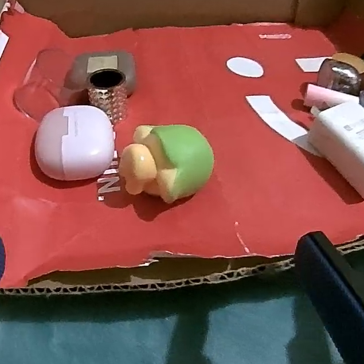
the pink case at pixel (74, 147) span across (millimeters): 46
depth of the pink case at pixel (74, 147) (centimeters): 18.8
